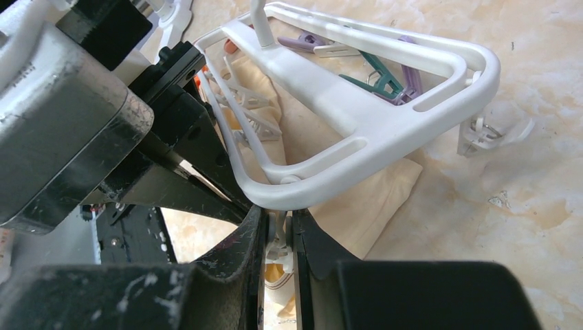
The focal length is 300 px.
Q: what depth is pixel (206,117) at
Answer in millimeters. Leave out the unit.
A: 127
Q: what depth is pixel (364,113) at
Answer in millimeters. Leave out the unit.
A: 140
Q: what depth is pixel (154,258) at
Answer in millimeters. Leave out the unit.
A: 355
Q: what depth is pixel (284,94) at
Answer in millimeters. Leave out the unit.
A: 332
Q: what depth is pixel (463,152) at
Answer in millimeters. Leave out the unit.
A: 207
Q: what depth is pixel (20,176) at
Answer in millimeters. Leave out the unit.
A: 93
